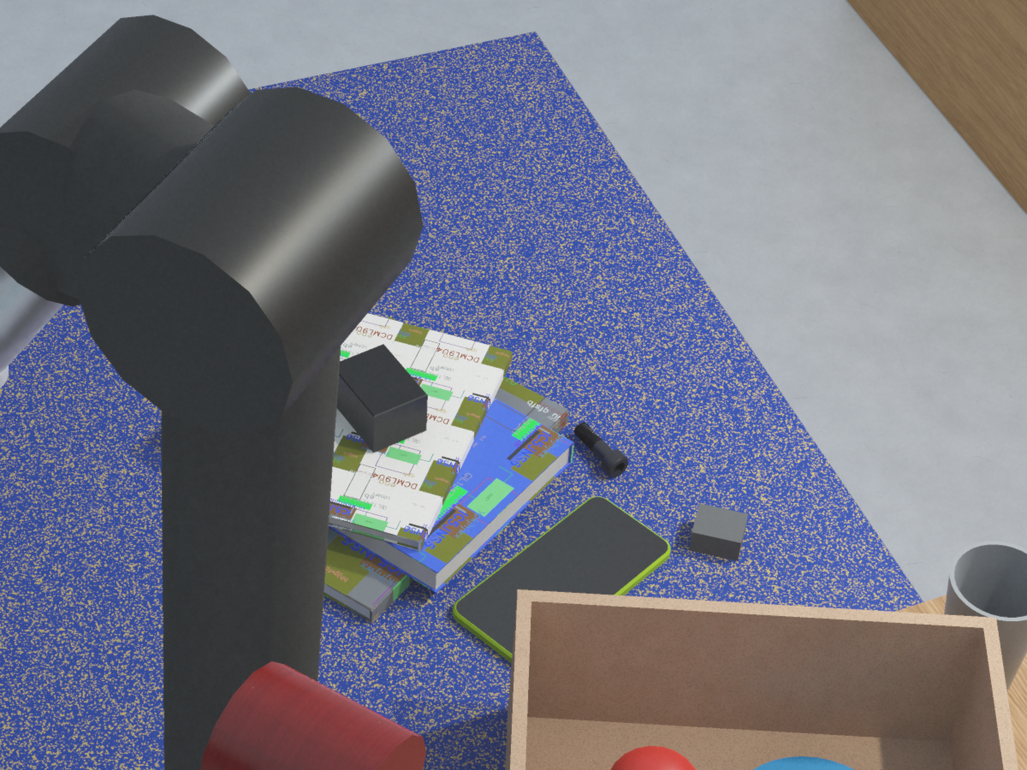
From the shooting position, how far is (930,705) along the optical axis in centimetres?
152.2

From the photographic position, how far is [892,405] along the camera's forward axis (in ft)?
9.999

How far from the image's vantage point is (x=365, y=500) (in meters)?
1.617

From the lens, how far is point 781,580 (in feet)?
5.396

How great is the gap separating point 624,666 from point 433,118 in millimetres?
652

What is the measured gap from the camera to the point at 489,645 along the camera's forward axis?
5.202 feet

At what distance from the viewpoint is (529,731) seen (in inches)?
60.45

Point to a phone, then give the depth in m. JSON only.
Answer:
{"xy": [564, 563], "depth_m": 1.634}

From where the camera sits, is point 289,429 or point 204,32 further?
point 204,32

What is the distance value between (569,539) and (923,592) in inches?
49.74

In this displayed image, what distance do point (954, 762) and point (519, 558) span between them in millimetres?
327

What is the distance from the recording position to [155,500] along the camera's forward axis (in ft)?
5.472

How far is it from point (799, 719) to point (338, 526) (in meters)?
0.338

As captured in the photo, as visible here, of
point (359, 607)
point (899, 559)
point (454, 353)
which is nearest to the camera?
point (359, 607)

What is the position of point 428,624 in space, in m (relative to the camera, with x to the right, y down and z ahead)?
(-0.058, 0.163, 1.599)

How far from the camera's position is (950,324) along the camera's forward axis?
3.165 m

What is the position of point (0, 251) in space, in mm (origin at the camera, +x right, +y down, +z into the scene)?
(-254, -66, 1166)

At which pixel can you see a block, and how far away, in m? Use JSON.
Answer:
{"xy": [718, 532], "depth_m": 1.648}

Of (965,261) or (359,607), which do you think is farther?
(965,261)
